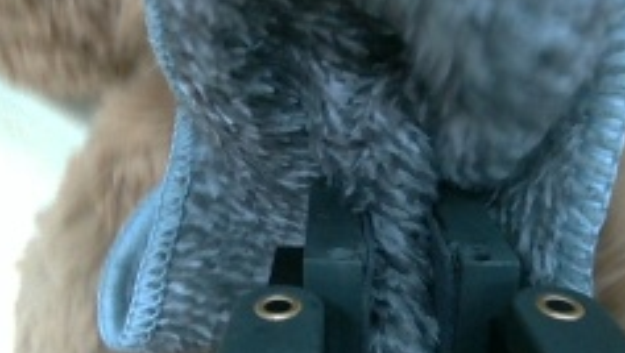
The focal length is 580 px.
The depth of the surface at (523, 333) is 6.6 cm.
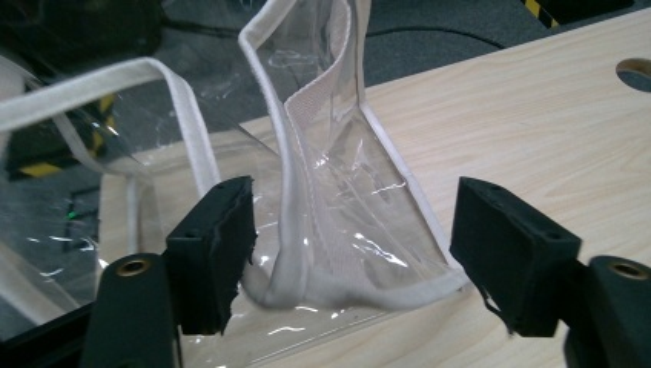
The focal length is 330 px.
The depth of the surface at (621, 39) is 36.6 cm.
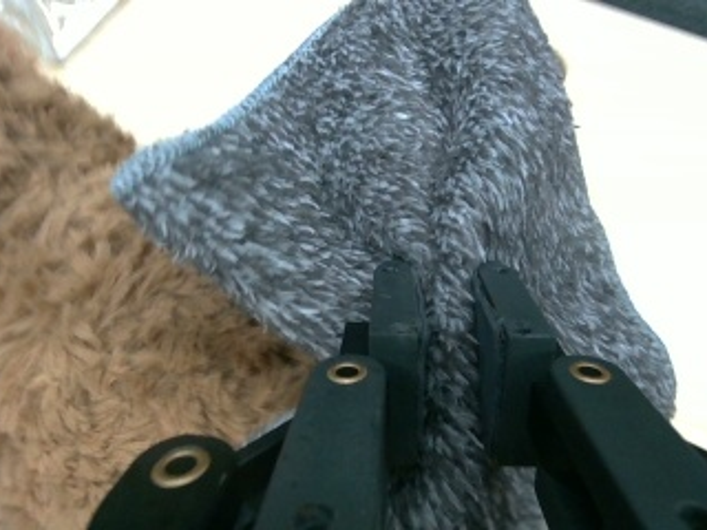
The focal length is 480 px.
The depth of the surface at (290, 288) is 10.0 cm.
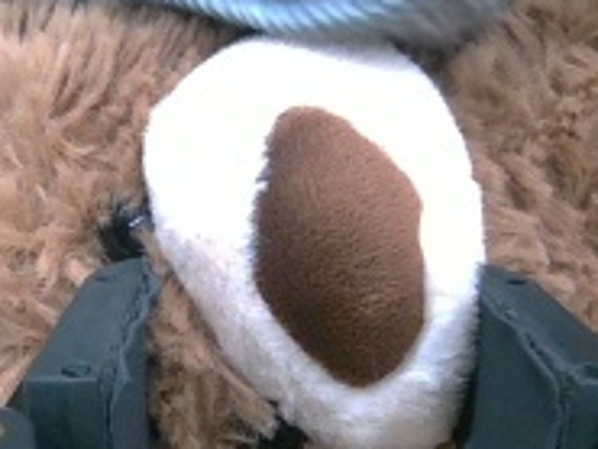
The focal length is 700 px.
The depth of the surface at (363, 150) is 9.5 cm.
